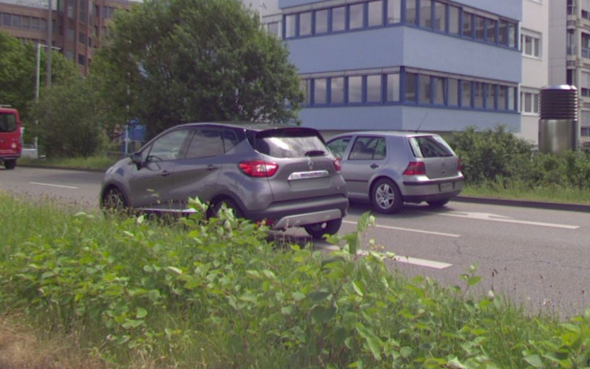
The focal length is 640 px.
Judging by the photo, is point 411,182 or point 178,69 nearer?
point 411,182

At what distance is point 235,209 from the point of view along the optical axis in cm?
759

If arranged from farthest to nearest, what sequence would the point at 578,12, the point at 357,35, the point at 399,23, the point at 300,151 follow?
the point at 578,12 > the point at 357,35 > the point at 399,23 > the point at 300,151

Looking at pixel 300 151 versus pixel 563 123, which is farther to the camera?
pixel 563 123

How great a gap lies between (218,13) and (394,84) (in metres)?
16.5

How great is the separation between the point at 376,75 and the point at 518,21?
39.3 feet

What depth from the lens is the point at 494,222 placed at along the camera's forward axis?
9.87 m

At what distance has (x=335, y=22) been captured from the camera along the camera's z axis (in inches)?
1518

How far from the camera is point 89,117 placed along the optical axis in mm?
28285

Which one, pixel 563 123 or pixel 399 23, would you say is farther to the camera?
pixel 399 23

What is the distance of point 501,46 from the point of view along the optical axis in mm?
35494

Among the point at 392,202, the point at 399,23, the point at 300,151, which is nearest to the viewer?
the point at 300,151

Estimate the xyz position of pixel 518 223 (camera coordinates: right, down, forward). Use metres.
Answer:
(3.44, 0.60, 9.66)

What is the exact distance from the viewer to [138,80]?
2417cm

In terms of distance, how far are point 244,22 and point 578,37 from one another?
4318 cm

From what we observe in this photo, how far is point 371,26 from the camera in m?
37.3

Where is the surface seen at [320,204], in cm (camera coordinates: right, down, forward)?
(29, 20, 692)

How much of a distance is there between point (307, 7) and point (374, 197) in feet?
93.0

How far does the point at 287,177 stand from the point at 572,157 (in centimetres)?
1388

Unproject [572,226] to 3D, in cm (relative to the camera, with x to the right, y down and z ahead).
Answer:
(412, 63, 923)

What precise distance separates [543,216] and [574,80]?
49.4 metres

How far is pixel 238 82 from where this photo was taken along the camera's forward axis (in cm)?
1980

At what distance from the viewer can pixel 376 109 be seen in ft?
100
